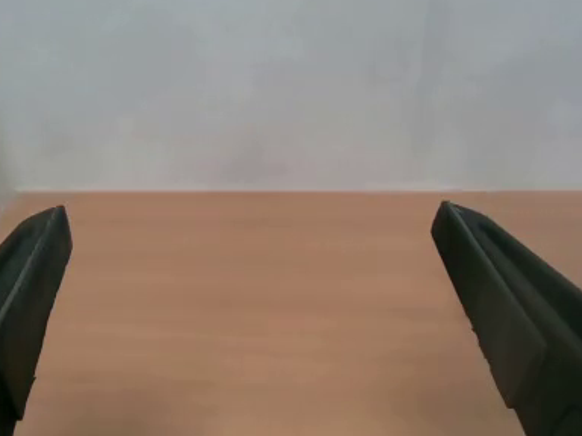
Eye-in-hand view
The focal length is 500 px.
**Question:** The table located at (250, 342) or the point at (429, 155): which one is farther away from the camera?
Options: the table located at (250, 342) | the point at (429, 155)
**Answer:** the point at (429, 155)

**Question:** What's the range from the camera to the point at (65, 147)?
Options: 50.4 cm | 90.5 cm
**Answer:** 90.5 cm

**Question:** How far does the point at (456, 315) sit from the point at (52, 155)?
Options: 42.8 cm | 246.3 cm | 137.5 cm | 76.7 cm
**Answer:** 76.7 cm

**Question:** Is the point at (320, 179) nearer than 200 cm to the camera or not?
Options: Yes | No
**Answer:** Yes

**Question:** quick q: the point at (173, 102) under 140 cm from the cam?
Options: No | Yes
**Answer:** Yes

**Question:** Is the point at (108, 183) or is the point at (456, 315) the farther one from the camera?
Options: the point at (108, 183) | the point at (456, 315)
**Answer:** the point at (108, 183)

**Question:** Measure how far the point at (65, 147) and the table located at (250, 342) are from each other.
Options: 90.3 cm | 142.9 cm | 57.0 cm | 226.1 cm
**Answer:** 57.0 cm

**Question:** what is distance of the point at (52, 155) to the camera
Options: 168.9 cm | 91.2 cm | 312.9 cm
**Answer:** 91.2 cm

